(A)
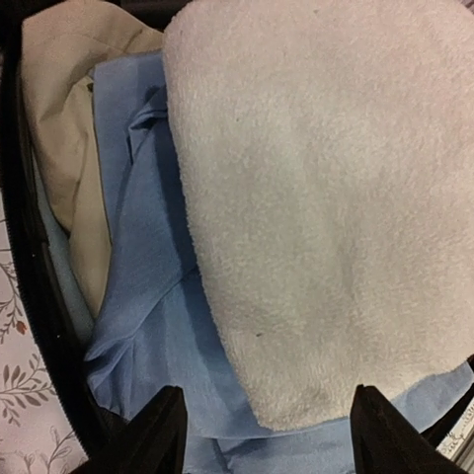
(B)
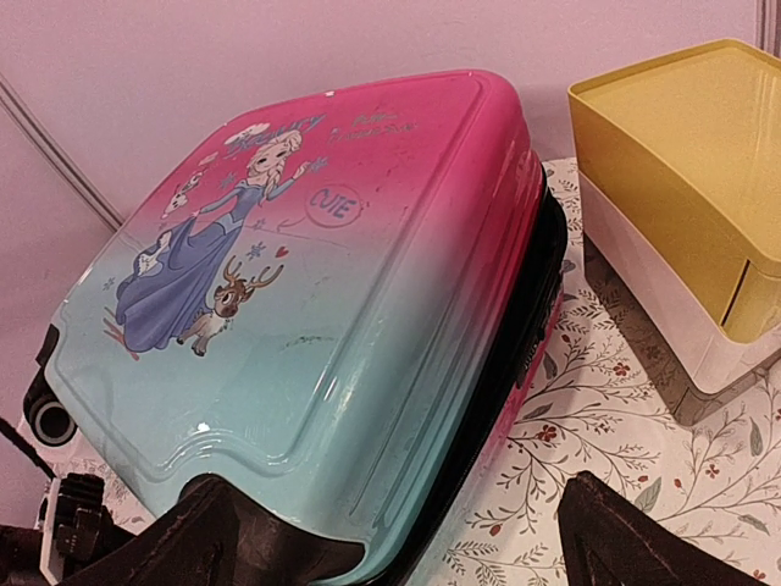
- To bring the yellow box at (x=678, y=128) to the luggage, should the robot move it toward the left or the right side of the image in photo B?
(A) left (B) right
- A
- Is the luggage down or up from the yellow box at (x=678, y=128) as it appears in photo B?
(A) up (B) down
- B
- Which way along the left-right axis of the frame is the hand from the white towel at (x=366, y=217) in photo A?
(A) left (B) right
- A
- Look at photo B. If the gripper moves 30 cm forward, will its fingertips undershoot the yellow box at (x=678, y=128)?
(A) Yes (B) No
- B
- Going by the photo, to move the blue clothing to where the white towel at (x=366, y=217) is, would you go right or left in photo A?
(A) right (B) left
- A
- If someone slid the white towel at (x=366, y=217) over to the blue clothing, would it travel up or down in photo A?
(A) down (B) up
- A
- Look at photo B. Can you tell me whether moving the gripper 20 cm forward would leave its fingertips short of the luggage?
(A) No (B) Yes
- A
